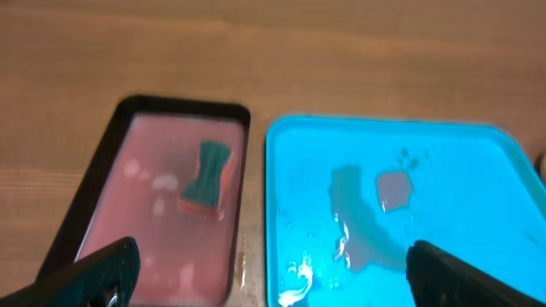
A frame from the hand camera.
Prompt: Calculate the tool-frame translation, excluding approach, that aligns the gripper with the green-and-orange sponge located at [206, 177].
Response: 3.3 in left, 4.2 in down.

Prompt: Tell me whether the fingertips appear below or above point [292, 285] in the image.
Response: Above.

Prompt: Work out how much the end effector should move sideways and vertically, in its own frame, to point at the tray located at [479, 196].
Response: 11.8 in right, 6.2 in down.

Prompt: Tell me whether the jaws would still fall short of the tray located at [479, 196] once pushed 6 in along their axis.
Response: Yes.

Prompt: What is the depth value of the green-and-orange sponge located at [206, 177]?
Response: 13.6 in.

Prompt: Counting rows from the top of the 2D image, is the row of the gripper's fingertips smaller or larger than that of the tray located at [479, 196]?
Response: Larger.

